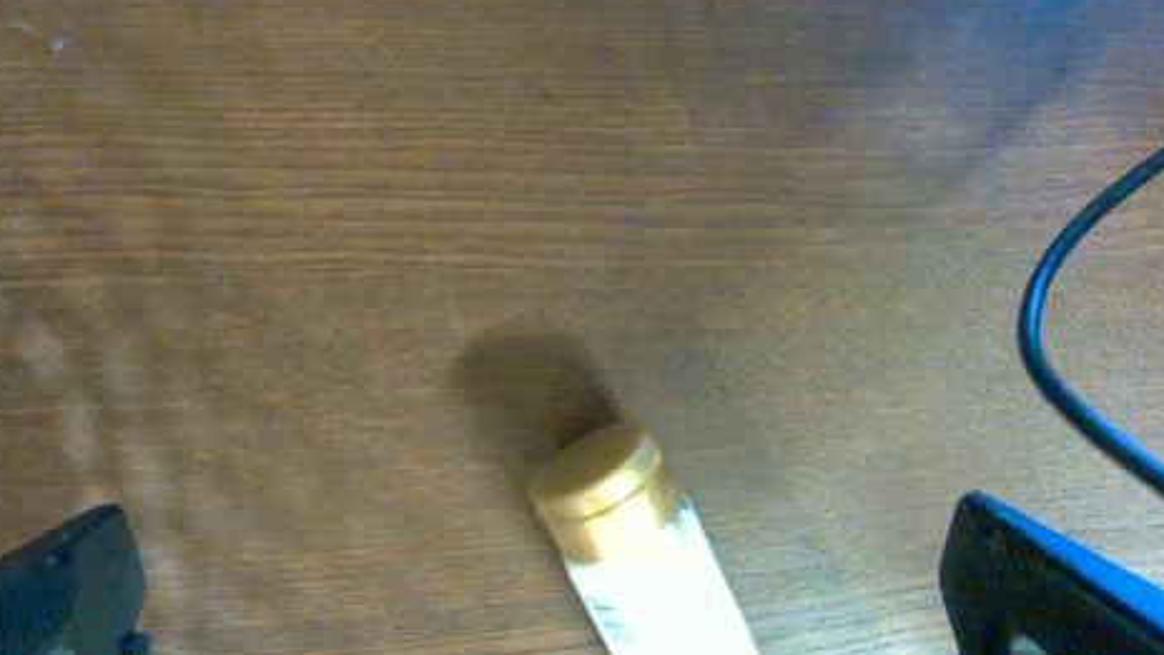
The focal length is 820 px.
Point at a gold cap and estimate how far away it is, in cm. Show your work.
Position in the image: (608, 495)
Edge pixels: (549, 526), (664, 465)
Size in pixels = sqrt((664 - 549)^2 + (526 - 465)^2) = 130 px
Physical size ≈ 4.3 cm
Depth = focal length * physical size / size in pixels = 820 * 4.3 / 130 = 27.1 cm
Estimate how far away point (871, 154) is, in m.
0.32
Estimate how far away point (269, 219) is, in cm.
29.2
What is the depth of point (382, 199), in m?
0.30
